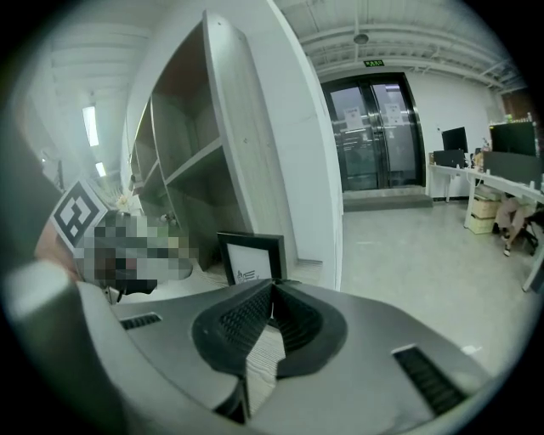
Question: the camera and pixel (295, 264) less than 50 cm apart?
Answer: Yes

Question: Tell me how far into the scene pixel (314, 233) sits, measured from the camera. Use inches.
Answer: ~11.0 in

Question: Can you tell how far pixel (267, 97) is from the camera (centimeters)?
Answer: ~20.9 cm

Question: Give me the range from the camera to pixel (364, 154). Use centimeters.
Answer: ~209.4 cm

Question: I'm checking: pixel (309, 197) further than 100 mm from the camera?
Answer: Yes

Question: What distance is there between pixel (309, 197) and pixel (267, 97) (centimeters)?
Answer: ~23.0 cm

